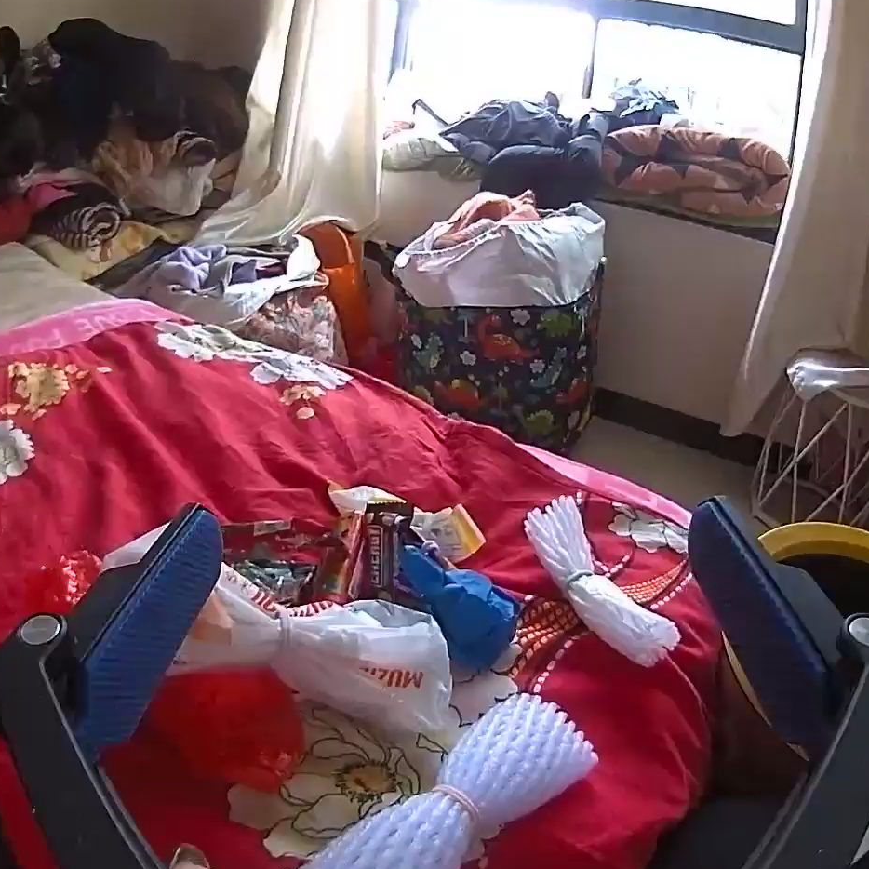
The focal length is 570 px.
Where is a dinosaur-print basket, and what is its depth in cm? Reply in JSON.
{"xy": [513, 370], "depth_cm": 131.3}
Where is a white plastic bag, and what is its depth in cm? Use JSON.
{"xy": [543, 260], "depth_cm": 124.3}
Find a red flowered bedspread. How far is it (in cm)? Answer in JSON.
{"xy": [68, 441], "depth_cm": 42.3}
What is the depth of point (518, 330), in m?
1.27
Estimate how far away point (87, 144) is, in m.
1.33
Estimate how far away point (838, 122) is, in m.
1.03
